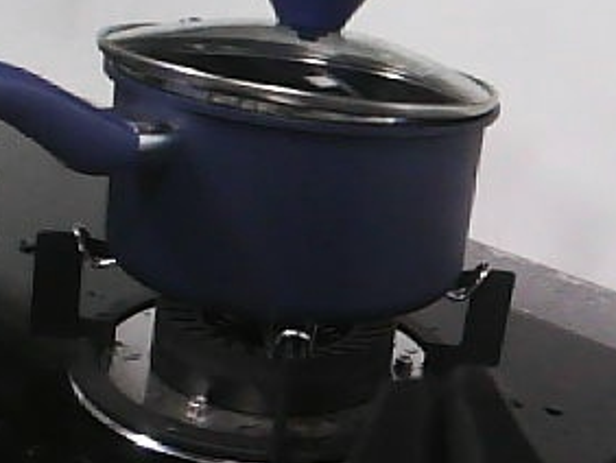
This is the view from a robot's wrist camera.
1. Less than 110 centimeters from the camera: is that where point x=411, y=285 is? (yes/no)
Yes
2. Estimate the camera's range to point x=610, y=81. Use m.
0.644 meters
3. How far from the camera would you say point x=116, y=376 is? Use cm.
47.0 centimeters
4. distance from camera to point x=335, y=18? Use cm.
44.6 centimeters
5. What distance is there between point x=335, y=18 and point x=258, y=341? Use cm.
13.7 centimeters
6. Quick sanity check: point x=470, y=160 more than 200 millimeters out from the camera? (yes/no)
Yes
